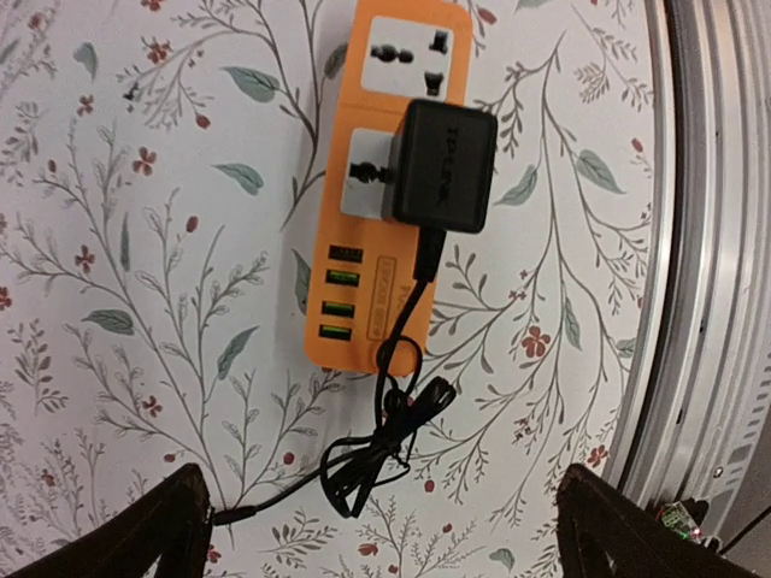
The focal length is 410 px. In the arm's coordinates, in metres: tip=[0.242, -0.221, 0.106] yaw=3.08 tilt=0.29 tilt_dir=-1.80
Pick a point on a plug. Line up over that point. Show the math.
Plug: pixel (442, 145)
Going straight down, the gripper lands at: (374, 392)
Offset right in the image ~ 0.017 m
Offset up in the image ~ 0.086 m
Image right, in the arm's axes = (cos(yaw), sin(yaw)) = (cos(3.08), sin(3.08)) = (-0.998, 0.062)
Image up, in the arm's axes = (-sin(yaw), cos(yaw)) = (-0.062, -0.998)
Move = offset right * image right + offset up * image up = 0.017 * (-0.998, 0.062) + 0.086 * (-0.062, -0.998) = (-0.022, -0.085) m
New position = tip + move = (0.242, -0.221) + (-0.022, -0.085) = (0.220, -0.306) m
Distance to move = sqrt((-0.022)**2 + (-0.085)**2) = 0.088 m
Already lined up (within 0.02 m)? 0.088 >= 0.02, so no
